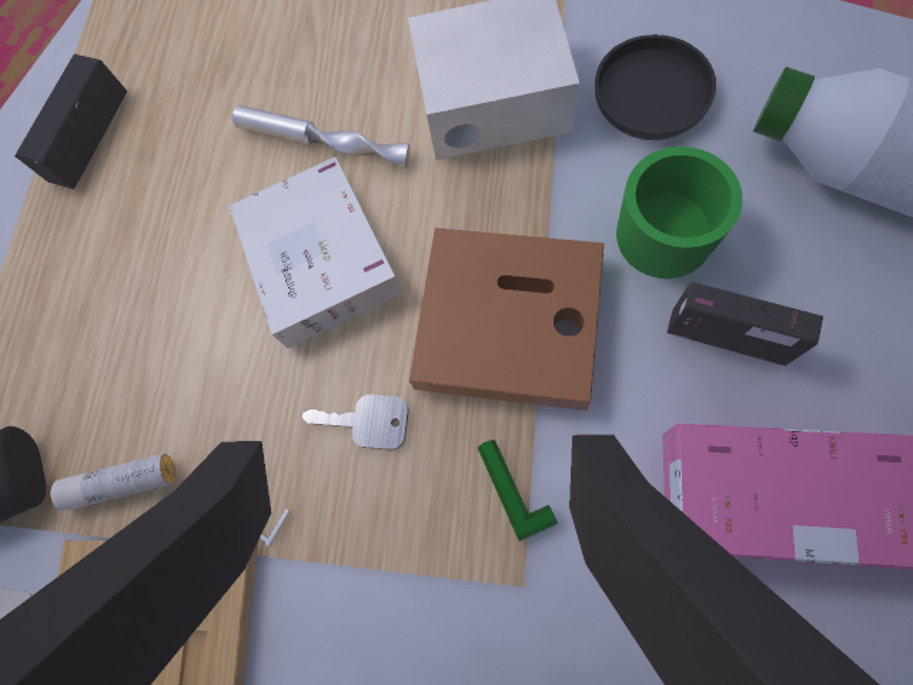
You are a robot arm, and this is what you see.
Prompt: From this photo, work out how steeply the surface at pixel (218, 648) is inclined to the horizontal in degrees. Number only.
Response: 0

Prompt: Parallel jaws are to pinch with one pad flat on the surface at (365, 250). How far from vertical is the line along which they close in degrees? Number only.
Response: 14

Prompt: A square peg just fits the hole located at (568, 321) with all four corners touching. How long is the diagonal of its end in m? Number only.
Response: 0.014

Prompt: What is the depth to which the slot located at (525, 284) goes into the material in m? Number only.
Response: 0.012

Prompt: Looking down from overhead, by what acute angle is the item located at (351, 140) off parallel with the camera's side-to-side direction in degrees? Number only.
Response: 18

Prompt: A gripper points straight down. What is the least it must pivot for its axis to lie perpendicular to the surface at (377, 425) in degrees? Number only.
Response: 0

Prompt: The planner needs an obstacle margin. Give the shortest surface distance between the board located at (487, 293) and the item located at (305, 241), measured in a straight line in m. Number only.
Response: 0.014

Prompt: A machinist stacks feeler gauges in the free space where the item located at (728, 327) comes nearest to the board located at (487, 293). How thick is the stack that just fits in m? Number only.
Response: 0.033

